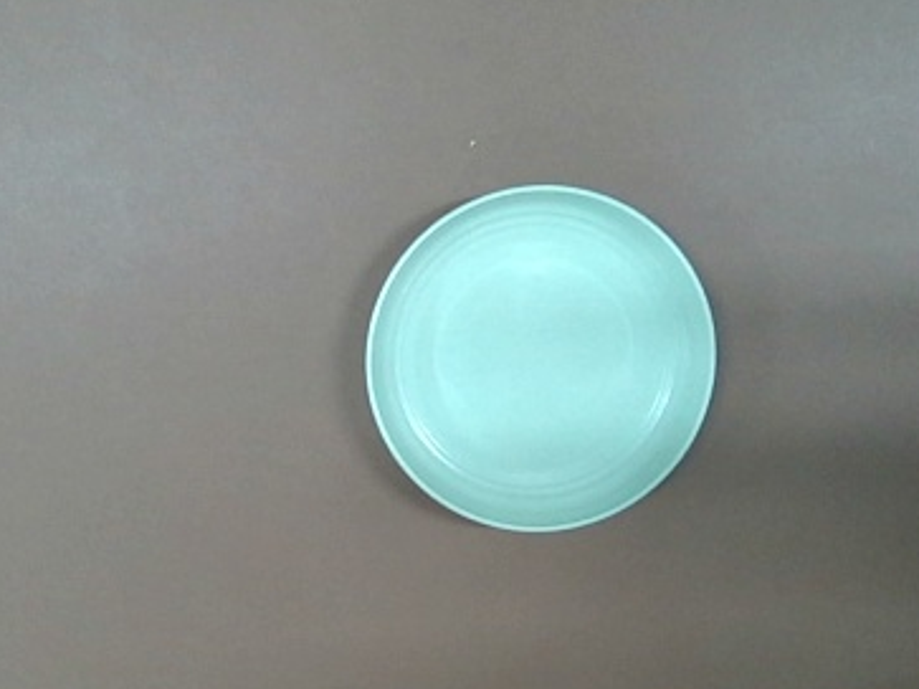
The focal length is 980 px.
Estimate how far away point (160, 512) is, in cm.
55.6
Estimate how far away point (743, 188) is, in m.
0.52
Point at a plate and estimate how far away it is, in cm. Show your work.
Position in the image: (543, 325)
Edges: (417, 483), (664, 236)
Apparent size = √((664 - 417)² + (483 - 236)²) = 349 px
True size ≈ 18.4 cm
Depth = focal length × true size / apparent size = 980 × 18.4 / 349 = 51.7 cm
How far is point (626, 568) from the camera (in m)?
0.55
